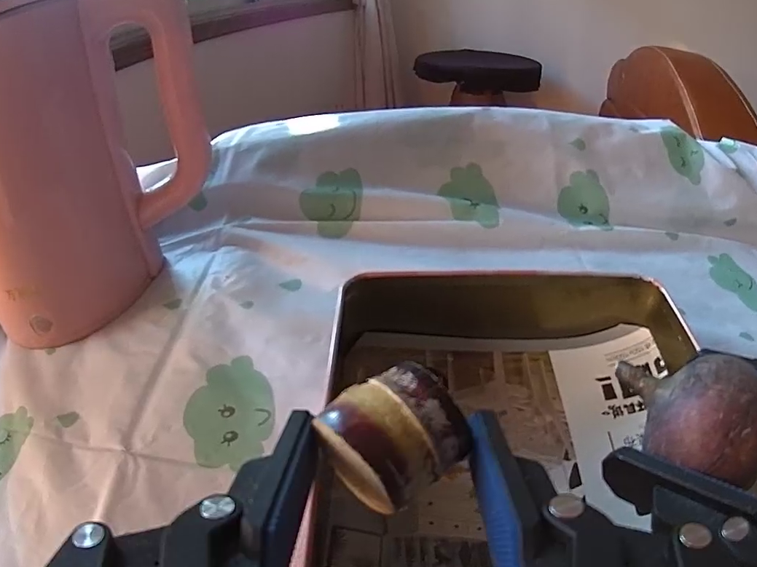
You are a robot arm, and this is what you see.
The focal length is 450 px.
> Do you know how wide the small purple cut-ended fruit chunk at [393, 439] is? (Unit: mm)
The true width of the small purple cut-ended fruit chunk at [393, 439] is 34 millimeters.
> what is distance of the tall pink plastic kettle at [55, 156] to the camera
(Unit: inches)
The tall pink plastic kettle at [55, 156] appears at a camera distance of 7.3 inches.
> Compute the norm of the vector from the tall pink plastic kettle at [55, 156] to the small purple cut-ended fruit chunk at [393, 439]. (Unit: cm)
Straight-line distance, the tall pink plastic kettle at [55, 156] to the small purple cut-ended fruit chunk at [393, 439]: 23.9 centimeters.
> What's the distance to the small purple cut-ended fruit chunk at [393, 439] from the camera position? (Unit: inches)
In this image, the depth of the small purple cut-ended fruit chunk at [393, 439] is roughly 3.8 inches.
